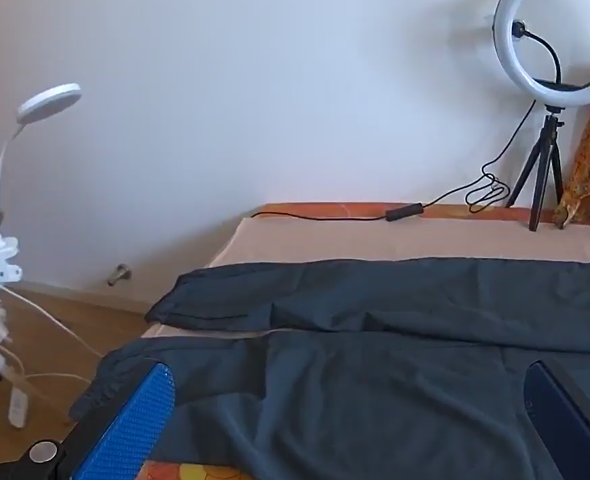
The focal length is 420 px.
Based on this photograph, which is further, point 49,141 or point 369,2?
point 49,141

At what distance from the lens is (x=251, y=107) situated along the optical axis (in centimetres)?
81.2

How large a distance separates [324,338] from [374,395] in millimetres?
97

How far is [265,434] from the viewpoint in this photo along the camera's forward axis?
0.335 m

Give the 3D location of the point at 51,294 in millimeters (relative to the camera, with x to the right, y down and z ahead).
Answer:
(-858, 188, 1277)

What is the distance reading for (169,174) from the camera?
0.935 meters

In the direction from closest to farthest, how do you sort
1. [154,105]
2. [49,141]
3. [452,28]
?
[452,28]
[154,105]
[49,141]

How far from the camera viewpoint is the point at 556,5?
21.89 inches

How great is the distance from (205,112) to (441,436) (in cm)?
75.6

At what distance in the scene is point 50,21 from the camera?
847 millimetres

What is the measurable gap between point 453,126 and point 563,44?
0.902ft

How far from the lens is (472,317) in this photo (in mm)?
440

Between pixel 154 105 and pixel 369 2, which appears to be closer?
pixel 369 2

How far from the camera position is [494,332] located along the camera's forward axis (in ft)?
1.342

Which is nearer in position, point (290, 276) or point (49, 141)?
point (290, 276)

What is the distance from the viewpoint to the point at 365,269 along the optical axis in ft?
1.804

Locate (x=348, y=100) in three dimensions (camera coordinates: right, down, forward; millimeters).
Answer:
(97, -263, 755)

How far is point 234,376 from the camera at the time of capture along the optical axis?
1.340ft

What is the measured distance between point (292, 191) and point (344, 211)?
12.9cm

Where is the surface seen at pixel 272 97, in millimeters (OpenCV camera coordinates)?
(-49, -279, 791)

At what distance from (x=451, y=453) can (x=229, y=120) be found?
737mm

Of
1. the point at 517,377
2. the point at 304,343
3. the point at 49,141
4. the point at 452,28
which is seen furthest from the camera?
the point at 49,141

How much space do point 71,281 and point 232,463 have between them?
1.126m
